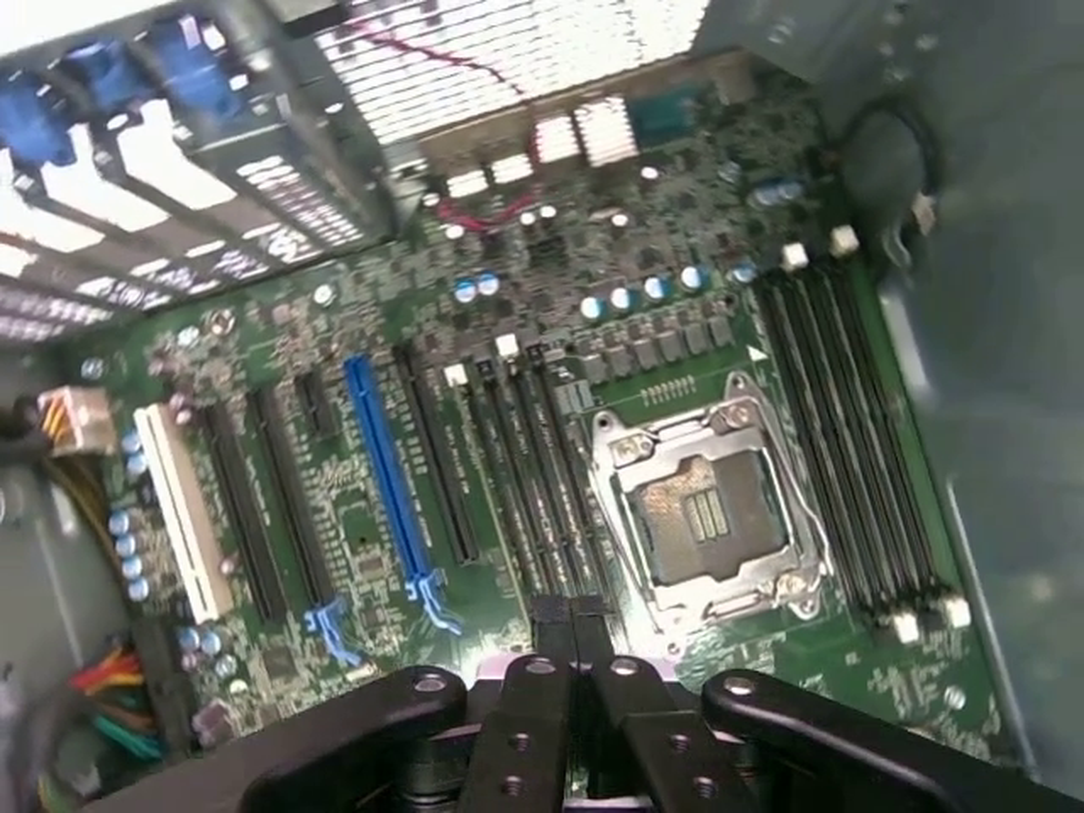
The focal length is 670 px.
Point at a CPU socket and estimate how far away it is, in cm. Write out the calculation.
Pixel: (708, 515)
Endpoints: (682, 414), (738, 614)
Apparent size = √((738 − 682)² + (614 − 414)²) = 208 px
Real size ≈ 8.3 cm
Depth = focal length × real size / apparent size = 670 × 8.3 / 208 = 26.7 cm
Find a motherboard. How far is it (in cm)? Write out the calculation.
Pixel: (622, 393)
Endpoints: (171, 620), (907, 403)
Apparent size = √((907 − 171)² + (620 − 403)²) = 767 px
Real size ≈ 31.0 cm
Depth = focal length × real size / apparent size = 670 × 31.0 / 767 = 27.1 cm
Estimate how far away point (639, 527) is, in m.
0.266
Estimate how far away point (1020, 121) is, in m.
0.172
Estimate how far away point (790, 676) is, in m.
0.267
